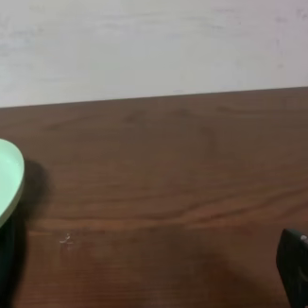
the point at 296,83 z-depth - 63.4 centimeters
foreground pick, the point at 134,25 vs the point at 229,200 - the point at 229,200
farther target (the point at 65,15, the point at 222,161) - the point at 65,15
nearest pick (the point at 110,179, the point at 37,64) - the point at 110,179
